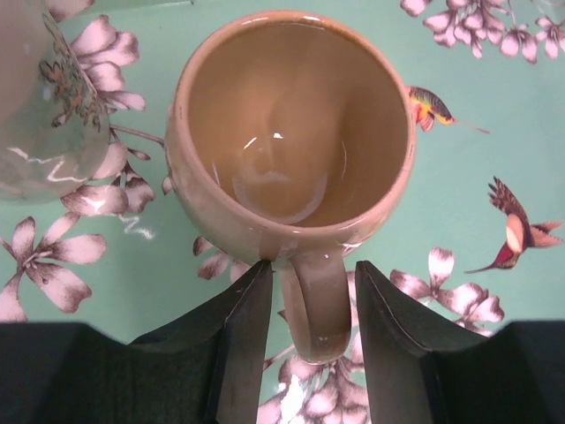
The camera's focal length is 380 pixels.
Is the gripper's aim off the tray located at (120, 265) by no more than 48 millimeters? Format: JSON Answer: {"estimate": false}
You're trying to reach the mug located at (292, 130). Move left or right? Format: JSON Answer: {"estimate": "left"}
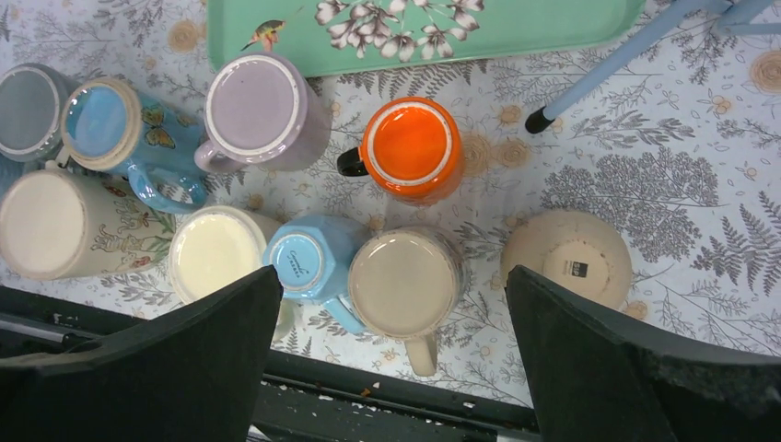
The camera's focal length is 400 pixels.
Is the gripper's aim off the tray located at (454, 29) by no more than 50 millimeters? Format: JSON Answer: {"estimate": false}
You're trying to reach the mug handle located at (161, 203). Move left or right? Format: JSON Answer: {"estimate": "left"}
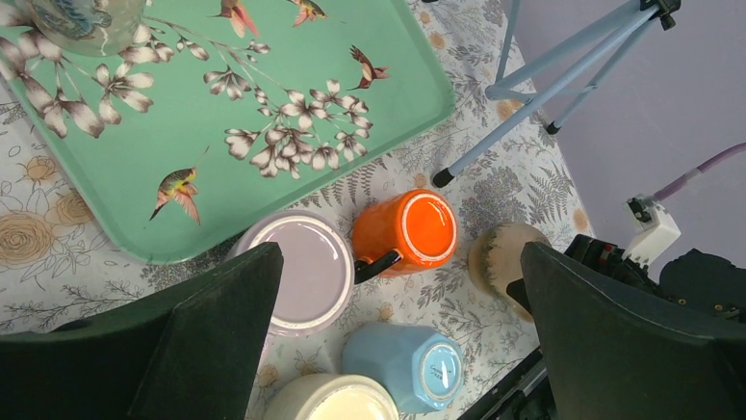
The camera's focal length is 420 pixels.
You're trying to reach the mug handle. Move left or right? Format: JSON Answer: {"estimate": "left"}
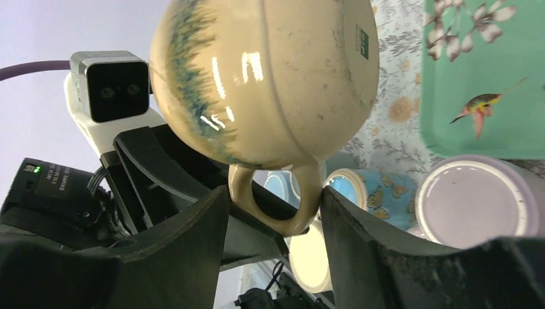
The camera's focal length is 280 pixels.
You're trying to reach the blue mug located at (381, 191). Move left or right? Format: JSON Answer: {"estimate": "right"}
